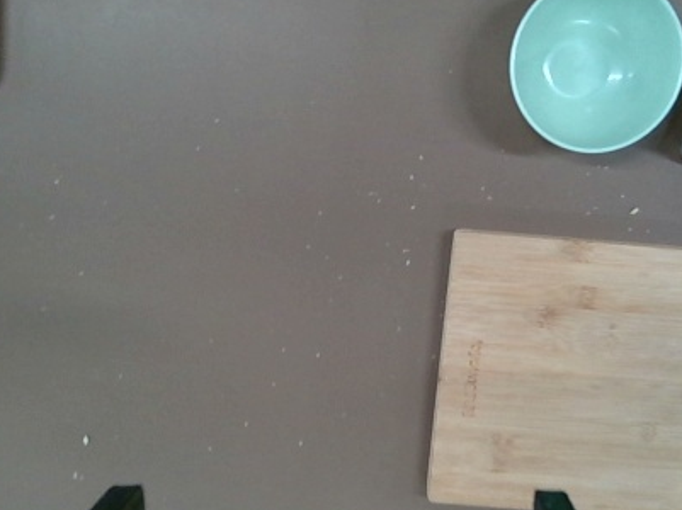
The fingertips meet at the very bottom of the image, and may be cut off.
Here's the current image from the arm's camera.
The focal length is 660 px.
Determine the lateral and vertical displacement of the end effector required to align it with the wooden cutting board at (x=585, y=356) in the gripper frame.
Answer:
In the end effector's frame, pointing the fingers straight at the wooden cutting board at (x=585, y=356) calls for a shift of 17.4 centimeters right and 5.6 centimeters down.
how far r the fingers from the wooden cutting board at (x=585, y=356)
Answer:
The gap from the gripper tips to the wooden cutting board is around 40.7 centimeters.
